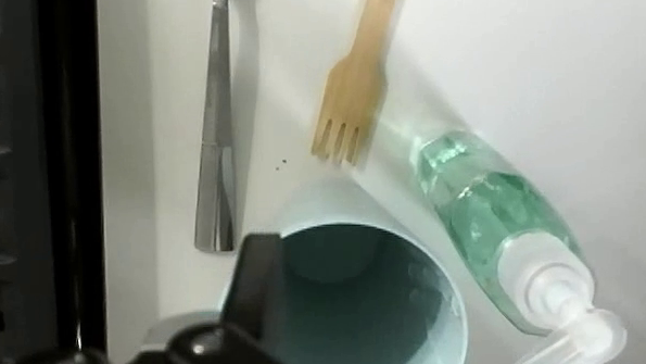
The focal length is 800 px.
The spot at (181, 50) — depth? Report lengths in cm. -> 38.1 cm
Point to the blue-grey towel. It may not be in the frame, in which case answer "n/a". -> n/a
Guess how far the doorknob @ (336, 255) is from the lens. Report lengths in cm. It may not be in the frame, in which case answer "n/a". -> n/a
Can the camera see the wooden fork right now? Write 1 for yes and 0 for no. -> 1
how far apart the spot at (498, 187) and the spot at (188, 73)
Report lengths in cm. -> 16.9 cm
